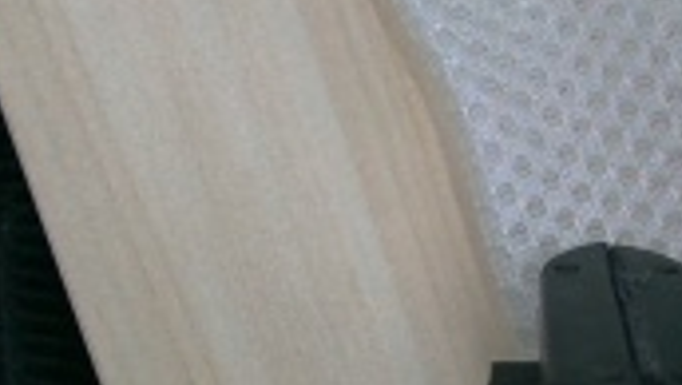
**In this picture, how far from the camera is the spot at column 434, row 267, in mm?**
117 mm

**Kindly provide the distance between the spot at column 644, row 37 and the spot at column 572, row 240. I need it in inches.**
1.0 in

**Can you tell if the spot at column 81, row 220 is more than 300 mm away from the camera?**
No

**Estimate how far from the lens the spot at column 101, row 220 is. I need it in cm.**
13.1 cm

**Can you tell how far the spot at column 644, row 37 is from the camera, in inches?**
3.8 in

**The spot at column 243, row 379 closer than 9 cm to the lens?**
No

